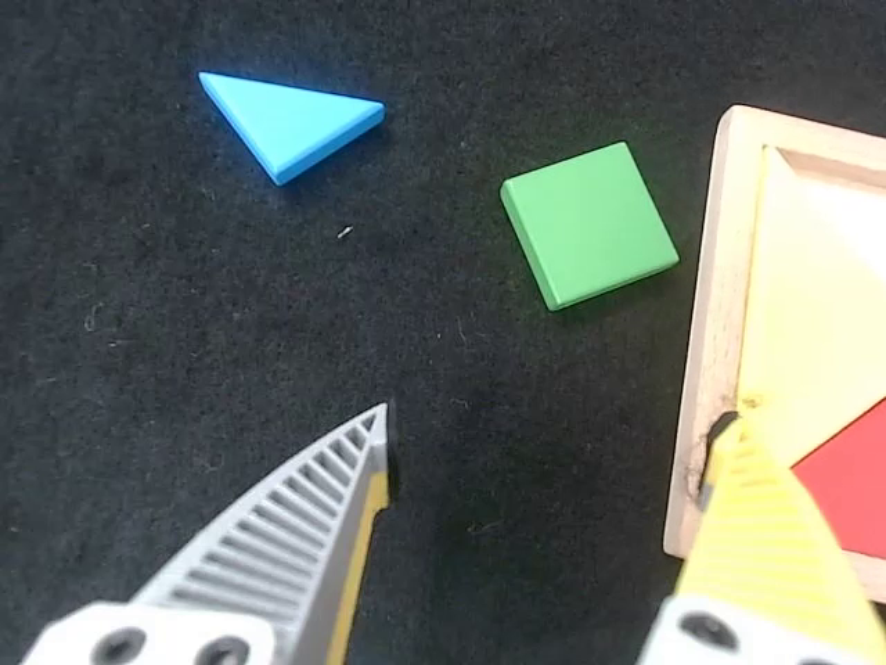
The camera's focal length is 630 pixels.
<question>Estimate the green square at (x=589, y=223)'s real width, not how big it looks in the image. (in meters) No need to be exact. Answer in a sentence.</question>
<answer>The green square at (x=589, y=223) is roughly 0.04 m across.</answer>
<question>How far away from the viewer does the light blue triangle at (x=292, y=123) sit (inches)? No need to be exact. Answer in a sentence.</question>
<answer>The z-distance from the camera to the light blue triangle at (x=292, y=123) is 6 in.</answer>
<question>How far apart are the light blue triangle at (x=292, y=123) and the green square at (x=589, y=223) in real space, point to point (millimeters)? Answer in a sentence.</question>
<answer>The green square at (x=589, y=223) lies at a distance from the light blue triangle at (x=292, y=123) of about 79 mm.</answer>
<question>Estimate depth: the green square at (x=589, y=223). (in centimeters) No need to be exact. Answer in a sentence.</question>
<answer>The green square at (x=589, y=223) has a depth from the camera of 16 cm.</answer>
